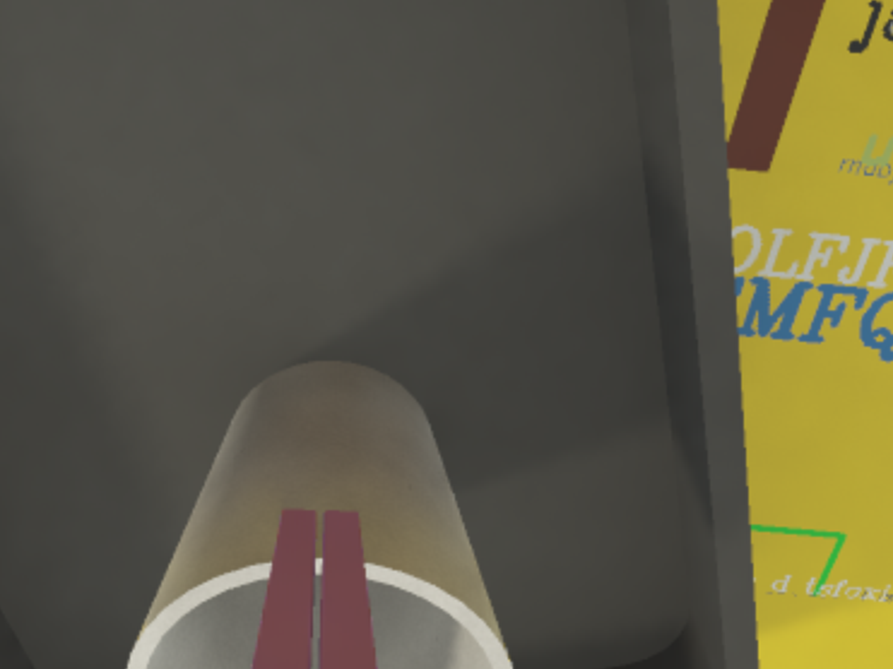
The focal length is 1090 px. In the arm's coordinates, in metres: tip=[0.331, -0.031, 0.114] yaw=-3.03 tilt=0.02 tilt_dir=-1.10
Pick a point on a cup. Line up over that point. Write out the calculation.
Cup: at (410, 542)
Where the gripper would land: (334, 241)
Gap right in the picture ≈ 0.015 m
Gap up in the picture ≈ -0.023 m
Picture right, in the arm's axes = (cos(yaw), sin(yaw)) = (cos(-3.03), sin(-3.03)) = (-0.994, -0.111)
Picture up, in the arm's axes = (-sin(yaw), cos(yaw)) = (0.111, -0.994)
Move = gap right × picture right + gap up × picture up = 0.015 × (-0.994, -0.111) + (-0.023) × (0.111, -0.994) = (-0.017, 0.021) m
Goal = tip + move = (0.331, -0.031) + (-0.017, 0.021) = (0.314, -0.010) m
Length of the move = √((-0.017)² + 0.021²) = 0.027 m
Lined up to begin with (within 0.02 m)? 0.027 ≥ 0.02, so no
